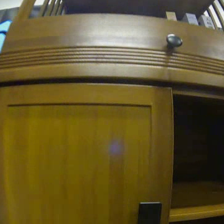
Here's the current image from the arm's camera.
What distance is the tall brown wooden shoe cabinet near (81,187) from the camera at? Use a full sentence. In camera coordinates, the tall brown wooden shoe cabinet near (81,187) has a depth of 0.235 metres.
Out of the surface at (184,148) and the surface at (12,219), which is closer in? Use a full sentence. For the surface at (184,148) versus the surface at (12,219), closer to the camera is the surface at (12,219).
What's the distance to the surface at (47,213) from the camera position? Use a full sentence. The estimated depth of the surface at (47,213) from the camera is 0.224 metres.
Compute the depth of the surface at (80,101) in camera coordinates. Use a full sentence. The surface at (80,101) has a depth from the camera of 0.258 metres.
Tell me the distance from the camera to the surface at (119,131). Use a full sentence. From the lens, the surface at (119,131) is about 0.254 metres away.
